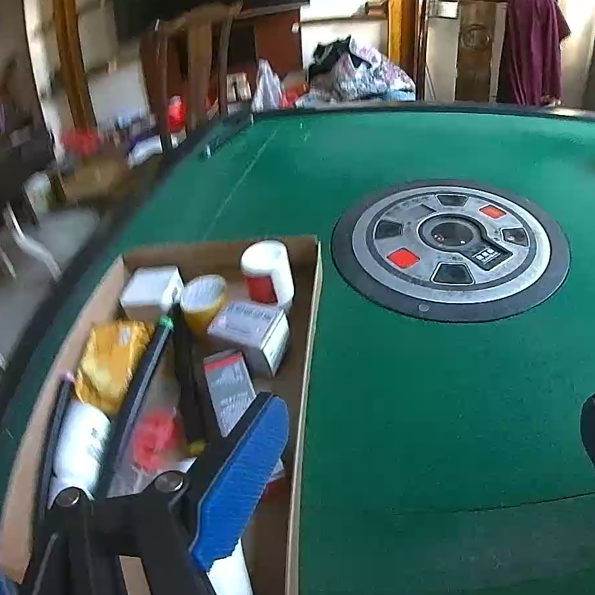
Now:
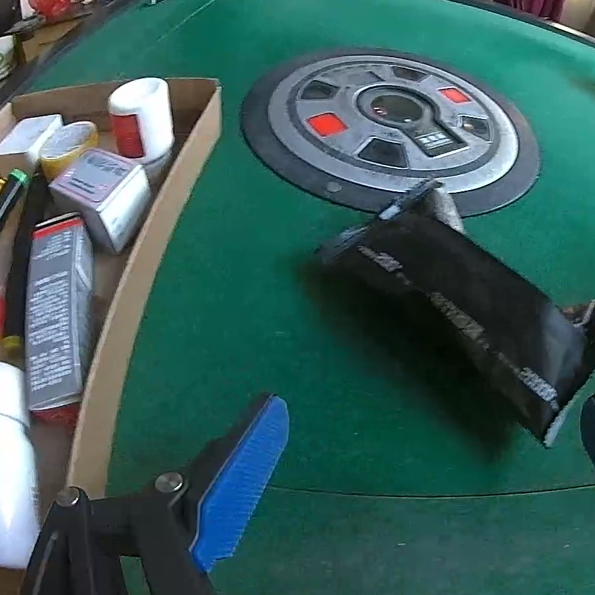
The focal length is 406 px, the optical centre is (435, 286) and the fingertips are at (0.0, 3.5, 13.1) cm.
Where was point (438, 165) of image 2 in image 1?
[494, 276]
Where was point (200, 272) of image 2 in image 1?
[339, 381]
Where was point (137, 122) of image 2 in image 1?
[271, 279]
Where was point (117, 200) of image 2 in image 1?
[272, 339]
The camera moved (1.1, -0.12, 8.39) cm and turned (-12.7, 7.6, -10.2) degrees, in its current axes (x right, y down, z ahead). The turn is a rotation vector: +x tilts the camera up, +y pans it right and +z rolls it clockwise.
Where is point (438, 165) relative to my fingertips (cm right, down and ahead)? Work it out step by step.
Match in image 1: (494, 276)
Lens distortion: too large to triangulate
Depth by eye ≈ 25.8 cm
Right of the camera ≈ 0.2 cm
Down from the camera ≈ -7.9 cm
From the fingertips = (right, down, depth) - fingertips = (0.2, -7.9, 25.8) - (0.0, 3.5, 13.1) = (0.2, -11.4, 12.7) cm
Between the fingers? no
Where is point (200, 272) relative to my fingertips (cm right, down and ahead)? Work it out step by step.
Match in image 1: (339, 381)
Lens distortion: too large to triangulate
Depth by eye ≈ 17.1 cm
Right of the camera ≈ -11.2 cm
Down from the camera ≈ -0.7 cm
From the fingertips = (right, down, depth) - fingertips = (-11.2, -0.7, 17.1) - (0.0, 3.5, 13.1) = (-11.2, -4.2, 4.0) cm
Between the fingers? no
